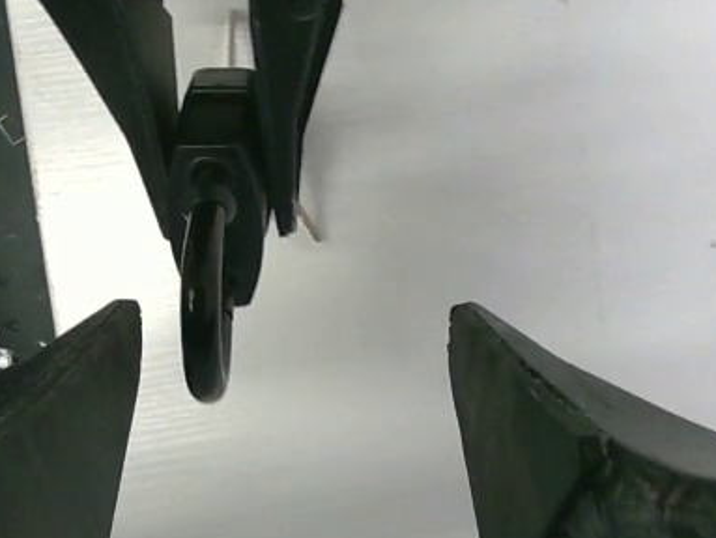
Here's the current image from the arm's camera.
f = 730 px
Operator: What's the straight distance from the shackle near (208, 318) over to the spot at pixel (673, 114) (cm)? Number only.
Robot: 26.1
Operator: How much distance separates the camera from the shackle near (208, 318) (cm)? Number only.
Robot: 15.2
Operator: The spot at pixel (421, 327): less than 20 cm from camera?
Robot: no
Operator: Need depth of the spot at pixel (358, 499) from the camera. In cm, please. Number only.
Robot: 33.0
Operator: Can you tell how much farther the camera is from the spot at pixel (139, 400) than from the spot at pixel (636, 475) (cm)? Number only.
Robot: 24.2
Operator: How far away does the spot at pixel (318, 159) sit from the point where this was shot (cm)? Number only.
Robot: 31.3
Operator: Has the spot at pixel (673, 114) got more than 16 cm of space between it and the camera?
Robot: yes
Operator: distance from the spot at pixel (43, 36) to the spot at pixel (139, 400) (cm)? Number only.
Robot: 16.0
